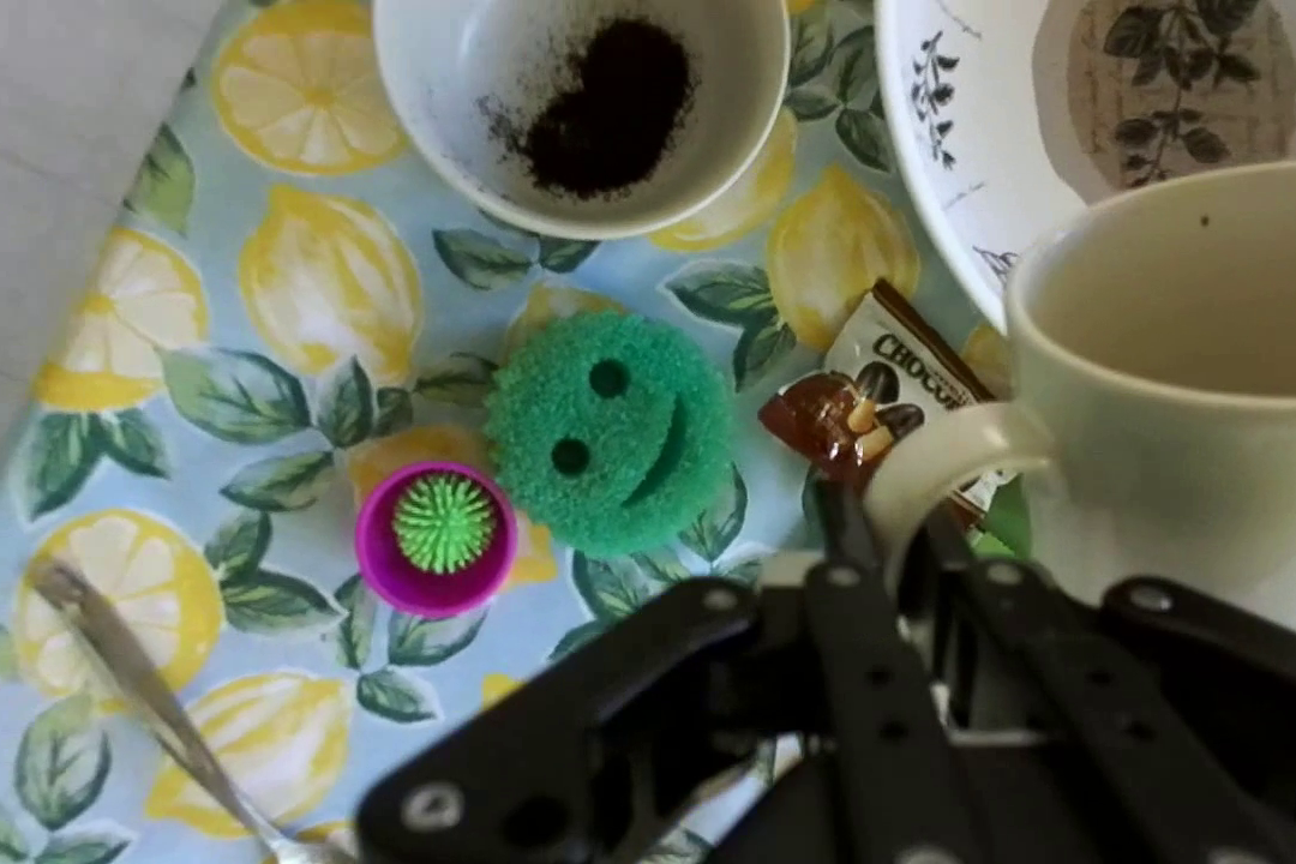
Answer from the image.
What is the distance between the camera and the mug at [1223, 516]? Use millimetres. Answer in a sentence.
From the lens, the mug at [1223, 516] is about 129 millimetres away.
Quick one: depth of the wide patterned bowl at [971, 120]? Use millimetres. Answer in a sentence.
The depth of the wide patterned bowl at [971, 120] is 346 millimetres.
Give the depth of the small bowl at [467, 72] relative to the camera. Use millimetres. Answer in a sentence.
Relative to the camera, the small bowl at [467, 72] sits at a depth of 351 millimetres.
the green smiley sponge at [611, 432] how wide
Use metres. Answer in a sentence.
The width across the green smiley sponge at [611, 432] works out to 0.095 metres.
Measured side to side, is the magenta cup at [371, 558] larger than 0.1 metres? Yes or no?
No.
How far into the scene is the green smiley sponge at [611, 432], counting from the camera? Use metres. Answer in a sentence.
Along the camera's viewing axis, the green smiley sponge at [611, 432] is 0.344 metres out.
